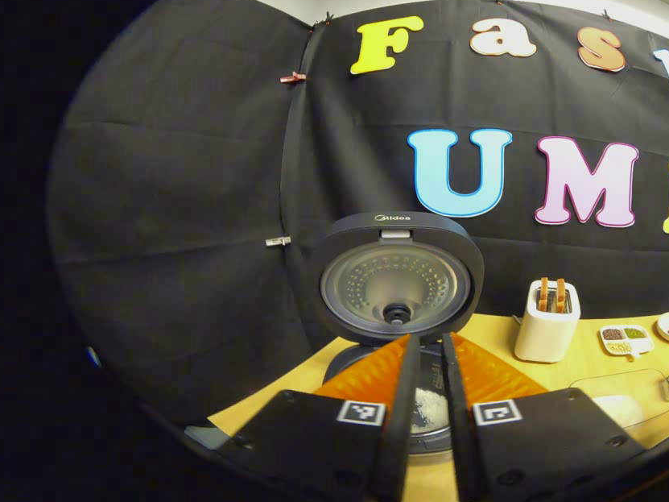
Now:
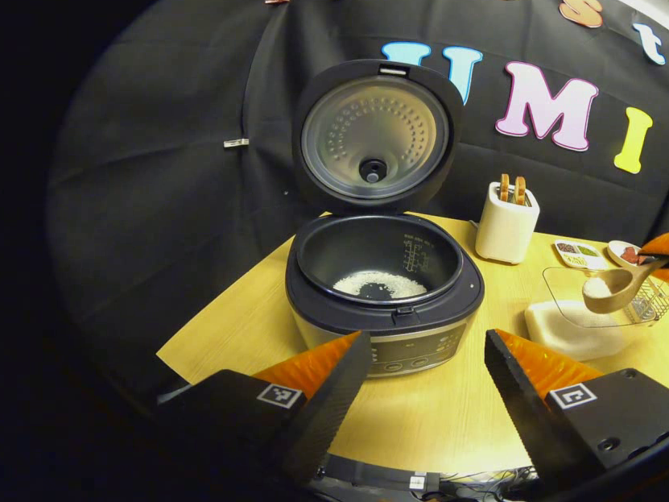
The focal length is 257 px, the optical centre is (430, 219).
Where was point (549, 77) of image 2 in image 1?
[585, 148]
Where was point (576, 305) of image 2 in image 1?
[607, 409]
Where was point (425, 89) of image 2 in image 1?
[433, 246]
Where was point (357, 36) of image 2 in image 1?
[381, 125]
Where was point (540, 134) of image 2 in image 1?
[583, 218]
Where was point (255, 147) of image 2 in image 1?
[298, 245]
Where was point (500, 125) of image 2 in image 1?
[540, 214]
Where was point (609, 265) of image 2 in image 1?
[655, 344]
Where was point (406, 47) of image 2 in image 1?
[432, 136]
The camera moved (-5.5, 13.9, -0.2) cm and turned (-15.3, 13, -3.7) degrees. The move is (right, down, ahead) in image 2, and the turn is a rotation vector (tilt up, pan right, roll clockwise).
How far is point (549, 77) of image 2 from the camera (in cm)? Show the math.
Match in image 1: (585, 148)
Lens distortion: too large to triangulate
Estimated depth ≈ 67.0 cm
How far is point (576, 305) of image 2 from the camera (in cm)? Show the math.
Match in image 1: (607, 409)
Lens distortion: too large to triangulate
Estimated depth ≈ 41.8 cm
